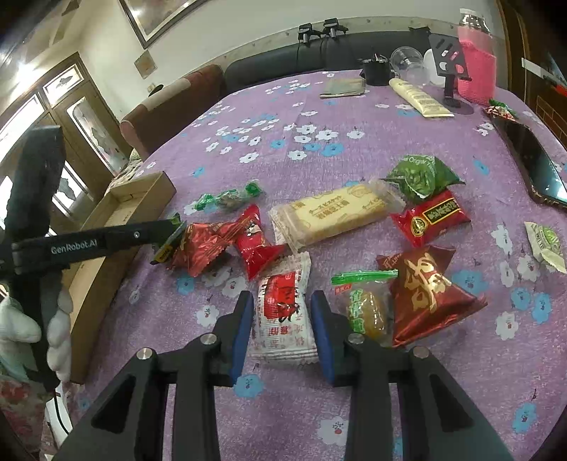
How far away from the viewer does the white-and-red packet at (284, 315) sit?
4.3 in
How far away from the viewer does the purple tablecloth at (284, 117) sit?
12.5 in
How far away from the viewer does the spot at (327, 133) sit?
9.5 in
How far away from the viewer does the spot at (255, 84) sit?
48.9 in
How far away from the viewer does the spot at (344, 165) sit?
7.7 in
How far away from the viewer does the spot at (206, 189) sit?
9.9 in
